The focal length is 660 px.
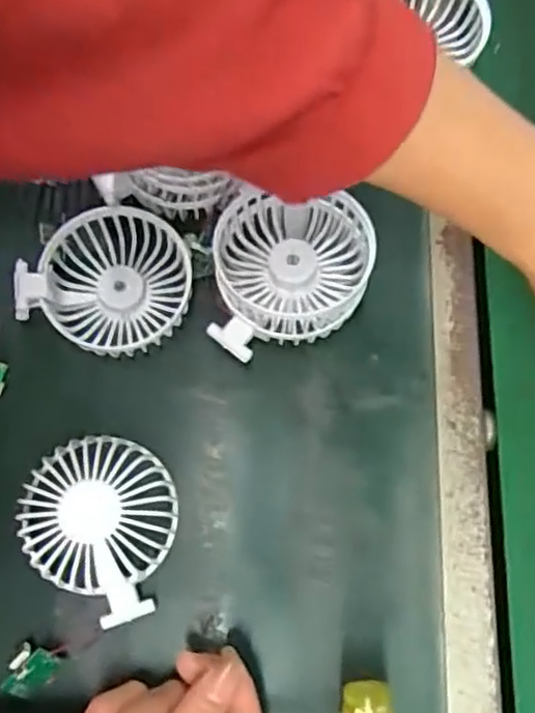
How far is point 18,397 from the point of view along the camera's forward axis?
1.359 ft

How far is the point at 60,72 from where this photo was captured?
234mm

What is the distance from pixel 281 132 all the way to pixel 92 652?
0.29 meters

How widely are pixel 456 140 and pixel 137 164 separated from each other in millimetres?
129

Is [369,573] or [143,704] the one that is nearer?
[143,704]

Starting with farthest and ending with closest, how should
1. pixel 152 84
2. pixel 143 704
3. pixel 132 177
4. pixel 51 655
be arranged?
pixel 132 177 > pixel 51 655 > pixel 143 704 > pixel 152 84

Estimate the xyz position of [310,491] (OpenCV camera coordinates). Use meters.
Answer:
(0.025, 0.080, 0.381)

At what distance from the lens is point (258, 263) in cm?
39.0

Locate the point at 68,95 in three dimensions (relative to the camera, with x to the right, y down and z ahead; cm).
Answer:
(-7.2, -9.4, 24.0)

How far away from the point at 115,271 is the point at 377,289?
0.16 meters

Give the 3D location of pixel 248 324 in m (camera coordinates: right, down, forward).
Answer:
(-0.011, -0.018, 0.380)

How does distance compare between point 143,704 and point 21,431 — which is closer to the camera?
point 143,704

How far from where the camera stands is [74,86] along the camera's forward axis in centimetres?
23.7

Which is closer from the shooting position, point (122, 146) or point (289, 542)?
point (122, 146)

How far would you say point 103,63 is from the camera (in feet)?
0.76

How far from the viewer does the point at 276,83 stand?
236 mm

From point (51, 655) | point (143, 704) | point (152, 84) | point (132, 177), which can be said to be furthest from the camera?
point (132, 177)

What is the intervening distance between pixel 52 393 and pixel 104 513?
0.11 m

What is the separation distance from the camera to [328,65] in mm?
238

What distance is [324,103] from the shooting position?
24.6 centimetres

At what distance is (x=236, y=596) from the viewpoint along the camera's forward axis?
0.37m

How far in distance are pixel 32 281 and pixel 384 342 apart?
0.705 ft

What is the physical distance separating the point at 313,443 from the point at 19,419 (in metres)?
0.19
